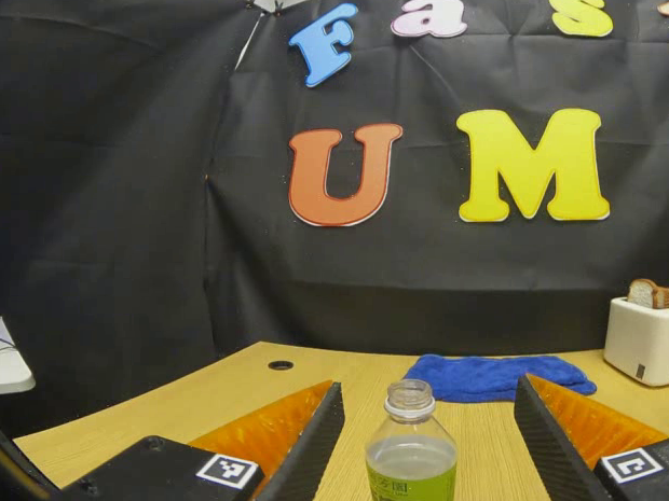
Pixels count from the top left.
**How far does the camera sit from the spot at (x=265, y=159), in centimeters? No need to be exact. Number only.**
83

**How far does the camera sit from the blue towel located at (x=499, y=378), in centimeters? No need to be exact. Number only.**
47

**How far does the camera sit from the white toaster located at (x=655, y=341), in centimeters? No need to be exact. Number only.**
31

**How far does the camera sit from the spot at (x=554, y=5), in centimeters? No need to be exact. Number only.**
54

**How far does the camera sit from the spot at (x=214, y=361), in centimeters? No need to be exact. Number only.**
88

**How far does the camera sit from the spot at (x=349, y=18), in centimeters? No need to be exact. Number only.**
77

